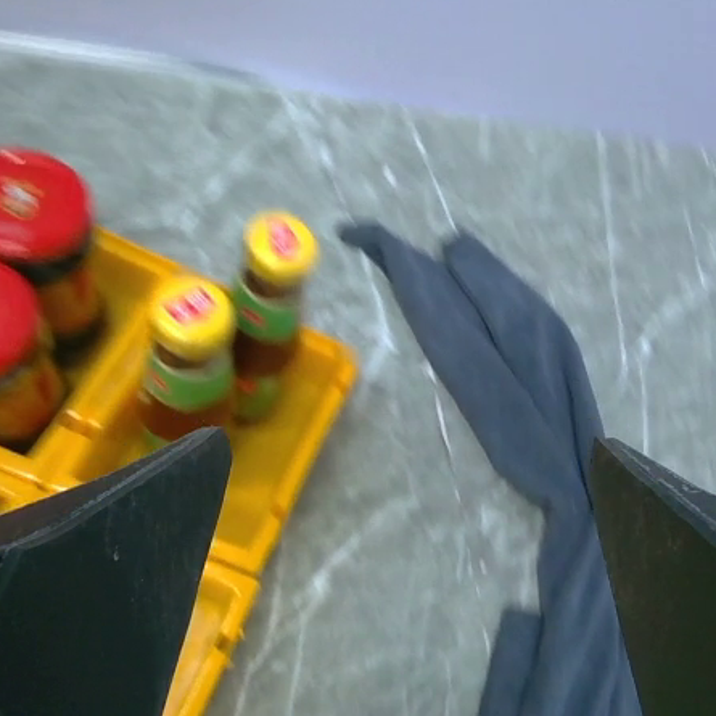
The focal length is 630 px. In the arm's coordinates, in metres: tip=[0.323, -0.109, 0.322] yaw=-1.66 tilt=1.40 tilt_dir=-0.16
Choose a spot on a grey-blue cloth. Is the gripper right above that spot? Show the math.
Grey-blue cloth: at (559, 694)
Spot straight below the gripper: (255, 613)
Gap right in the picture ≈ 0.205 m
Gap up in the picture ≈ -0.043 m
Picture right, in the arm's axes = (cos(yaw), sin(yaw)) = (cos(-1.66), sin(-1.66)) = (-0.089, -0.996)
Picture up, in the arm's axes = (-sin(yaw), cos(yaw)) = (0.996, -0.089)
Move = gap right × picture right + gap up × picture up = 0.205 × (-0.089, -0.996) + (-0.043) × (0.996, -0.089) = (-0.061, -0.200) m
Goal = tip + move = (0.323, -0.109) + (-0.061, -0.200) = (0.262, -0.309) m
Distance to move = √((-0.061)² + (-0.200)²) = 0.209 m
Lined up (within 0.02 m)? 0.209 ≥ 0.02, so no
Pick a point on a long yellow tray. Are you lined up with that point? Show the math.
Long yellow tray: at (90, 440)
Spot straight below the gripper: (255, 613)
Gap right in the picture ≈ -0.106 m
Gap up in the picture ≈ 0.071 m
Picture right, in the arm's axes = (cos(yaw), sin(yaw)) = (cos(-1.66), sin(-1.66)) = (-0.089, -0.996)
Picture up, in the arm's axes = (-sin(yaw), cos(yaw)) = (0.996, -0.089)
Move = gap right × picture right + gap up × picture up = -0.106 × (-0.089, -0.996) + 0.071 × (0.996, -0.089) = (0.080, 0.099) m
Goal = tip + move = (0.323, -0.109) + (0.080, 0.099) = (0.403, -0.010) m
Distance to move = √(0.080² + 0.099²) = 0.127 m
Lined up (within 0.02 m)? 0.127 ≥ 0.02, so no
